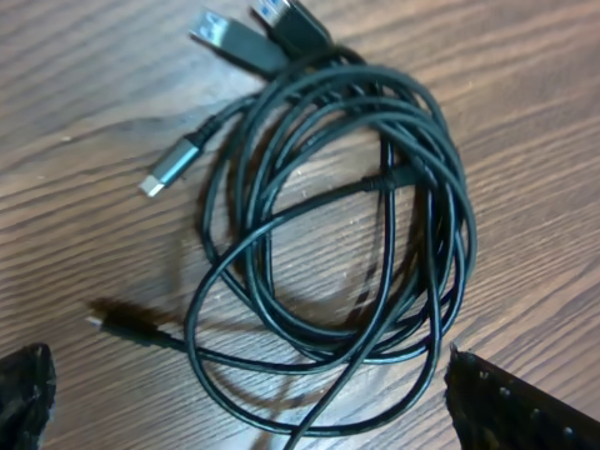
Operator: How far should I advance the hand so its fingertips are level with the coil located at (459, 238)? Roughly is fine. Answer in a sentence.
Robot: The axial distance from the jaws to the coil located at (459, 238) is 9 centimeters.
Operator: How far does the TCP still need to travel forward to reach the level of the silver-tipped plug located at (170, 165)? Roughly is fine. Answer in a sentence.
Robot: The remaining forward travel before the fingers are even with the silver-tipped plug located at (170, 165) is 9 centimeters.
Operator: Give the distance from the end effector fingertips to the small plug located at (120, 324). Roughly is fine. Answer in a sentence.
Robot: From the end effector fingertips to the small plug located at (120, 324) it is 10 centimeters.
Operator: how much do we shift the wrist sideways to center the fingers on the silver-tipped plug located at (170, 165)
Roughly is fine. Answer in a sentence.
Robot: The left-right offset of the silver-tipped plug located at (170, 165) with respect to the end effector is 4 centimeters left.
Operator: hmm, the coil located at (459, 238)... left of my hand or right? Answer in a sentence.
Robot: In this image, the coil located at (459, 238) sits on the gripper's right.
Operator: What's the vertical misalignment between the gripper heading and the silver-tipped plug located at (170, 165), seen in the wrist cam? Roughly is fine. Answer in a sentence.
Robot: In the eye-in-hand camera, the up/down gap between the gripper's aim and the silver-tipped plug located at (170, 165) is 2 centimeters up.
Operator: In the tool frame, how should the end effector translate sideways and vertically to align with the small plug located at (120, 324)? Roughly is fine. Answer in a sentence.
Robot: To line the gripper up with the small plug located at (120, 324) in its own frame, it should move 6 centimeters left and 4 centimeters down.
